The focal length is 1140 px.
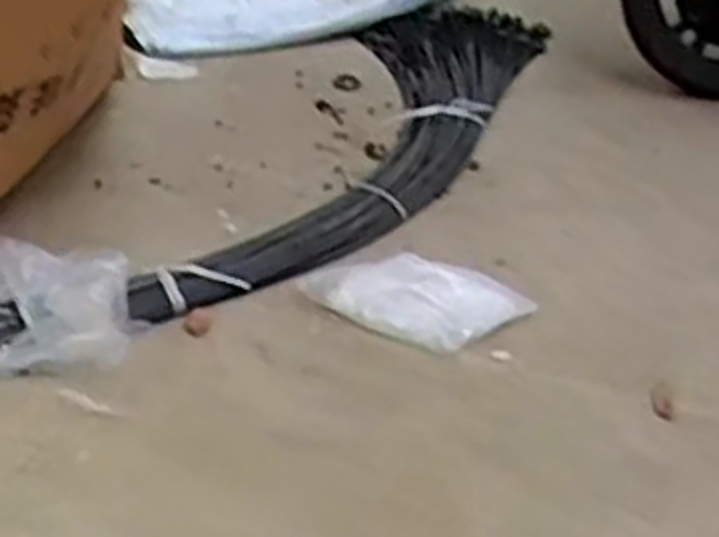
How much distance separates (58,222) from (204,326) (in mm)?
370

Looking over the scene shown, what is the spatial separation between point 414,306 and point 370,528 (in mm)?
299

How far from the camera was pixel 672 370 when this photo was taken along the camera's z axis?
1.208 metres

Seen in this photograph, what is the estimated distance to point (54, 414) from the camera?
3.411 feet

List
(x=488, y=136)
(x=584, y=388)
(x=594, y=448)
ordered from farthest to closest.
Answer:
(x=488, y=136), (x=584, y=388), (x=594, y=448)

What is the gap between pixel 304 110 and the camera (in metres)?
1.712

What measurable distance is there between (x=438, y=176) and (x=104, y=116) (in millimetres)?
480

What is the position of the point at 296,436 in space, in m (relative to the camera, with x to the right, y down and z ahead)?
(-0.060, 0.159, 1.077)

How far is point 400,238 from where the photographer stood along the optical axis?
1.400m

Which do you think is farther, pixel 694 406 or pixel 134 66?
pixel 134 66

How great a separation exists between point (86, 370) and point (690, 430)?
590 millimetres

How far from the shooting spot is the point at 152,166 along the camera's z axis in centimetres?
153.6

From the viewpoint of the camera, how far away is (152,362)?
1138 millimetres

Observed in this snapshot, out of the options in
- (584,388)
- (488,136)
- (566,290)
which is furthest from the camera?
(488,136)

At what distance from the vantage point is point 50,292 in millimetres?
1110

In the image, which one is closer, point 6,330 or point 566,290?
point 6,330

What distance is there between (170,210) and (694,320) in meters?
0.652

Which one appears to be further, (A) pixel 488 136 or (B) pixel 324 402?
(A) pixel 488 136

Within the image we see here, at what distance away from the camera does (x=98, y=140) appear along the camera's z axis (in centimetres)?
154.5

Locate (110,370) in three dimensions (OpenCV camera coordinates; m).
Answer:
(-0.245, 0.100, 1.111)

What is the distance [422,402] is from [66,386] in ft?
1.145

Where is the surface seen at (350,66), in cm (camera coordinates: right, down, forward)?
(-1.5, -32.3, 184.4)

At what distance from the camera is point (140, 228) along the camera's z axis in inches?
57.45
